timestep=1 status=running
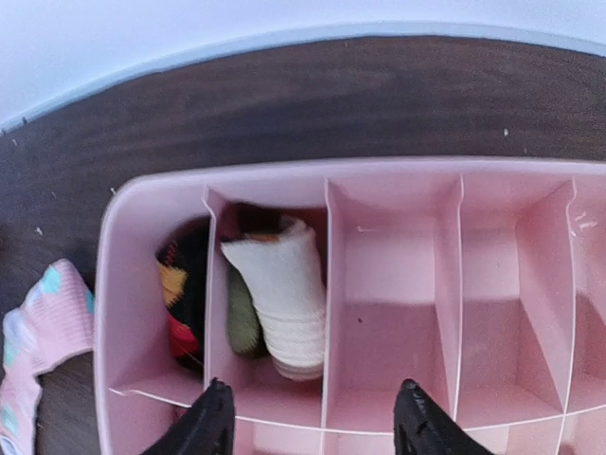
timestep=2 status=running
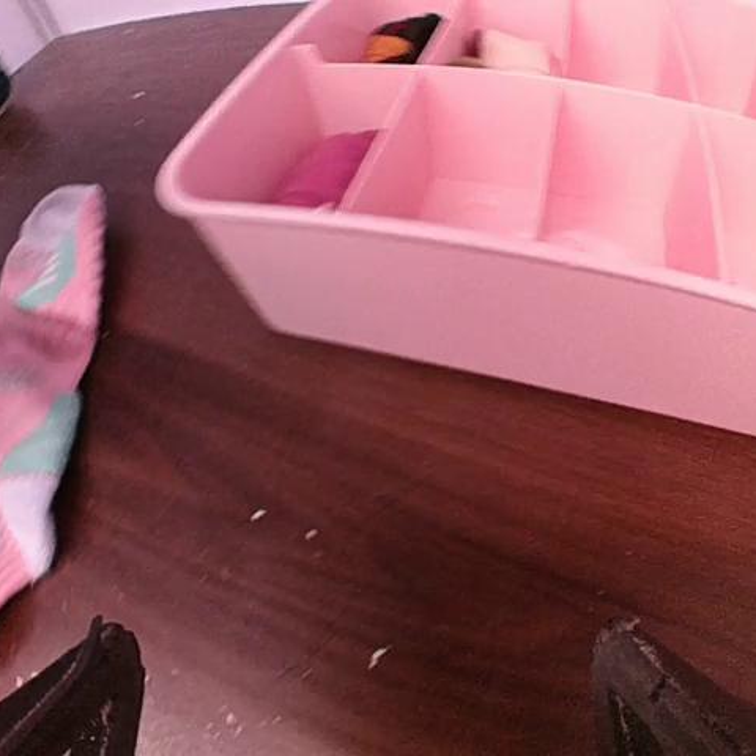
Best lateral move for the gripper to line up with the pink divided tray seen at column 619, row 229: right.
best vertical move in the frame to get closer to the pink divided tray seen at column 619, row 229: up
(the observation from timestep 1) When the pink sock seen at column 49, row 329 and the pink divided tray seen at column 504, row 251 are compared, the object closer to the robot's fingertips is the pink divided tray.
